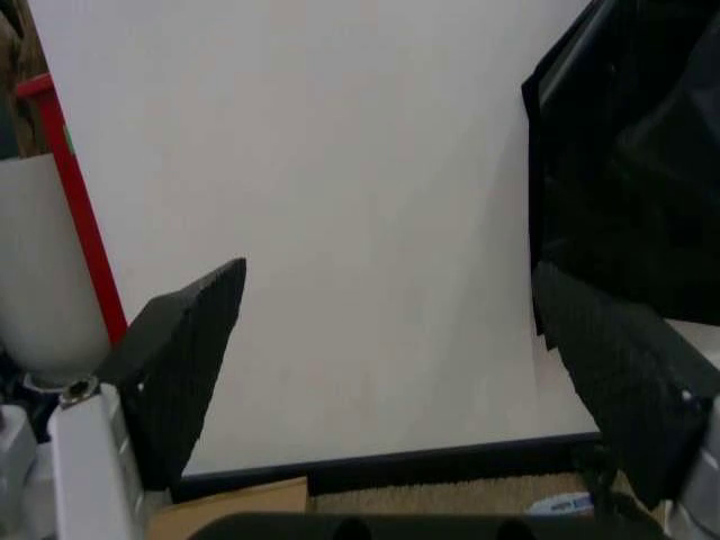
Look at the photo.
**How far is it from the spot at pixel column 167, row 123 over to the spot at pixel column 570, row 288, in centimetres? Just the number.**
52.4

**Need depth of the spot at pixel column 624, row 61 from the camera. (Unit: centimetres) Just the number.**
40.8

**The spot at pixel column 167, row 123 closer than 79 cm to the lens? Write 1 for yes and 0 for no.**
1

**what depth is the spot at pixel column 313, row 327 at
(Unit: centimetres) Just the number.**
55.7

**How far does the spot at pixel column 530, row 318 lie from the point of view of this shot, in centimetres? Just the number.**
53.7

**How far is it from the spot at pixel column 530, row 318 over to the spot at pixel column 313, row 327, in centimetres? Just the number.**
32.3

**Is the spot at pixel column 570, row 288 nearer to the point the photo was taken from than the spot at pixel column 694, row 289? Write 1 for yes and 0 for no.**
1

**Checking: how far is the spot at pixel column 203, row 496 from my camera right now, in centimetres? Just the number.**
64.2

